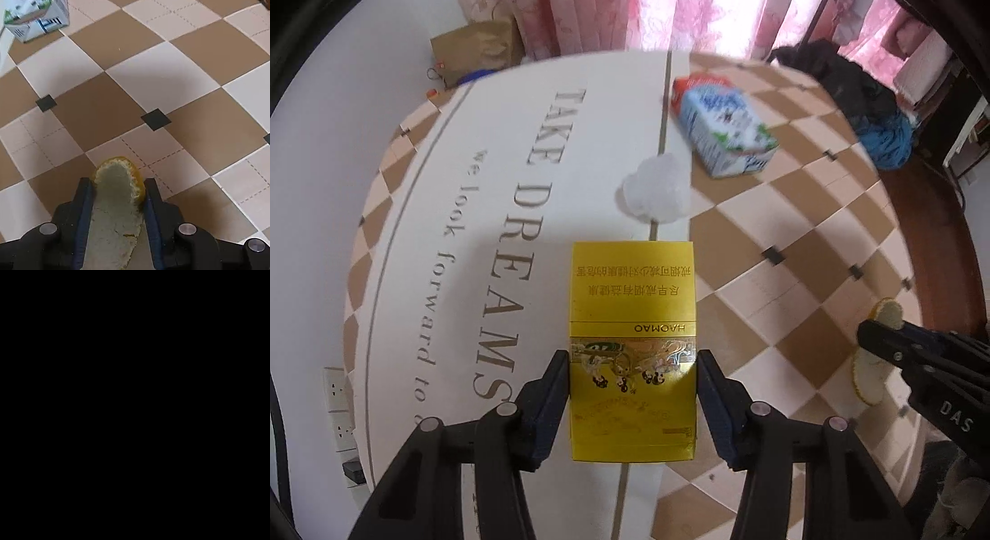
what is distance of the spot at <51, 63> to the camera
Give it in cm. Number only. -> 17.2
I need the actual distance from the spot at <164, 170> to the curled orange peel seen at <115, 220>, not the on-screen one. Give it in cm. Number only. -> 4.8
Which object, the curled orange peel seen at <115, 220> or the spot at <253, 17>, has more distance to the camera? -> spot at <253, 17>
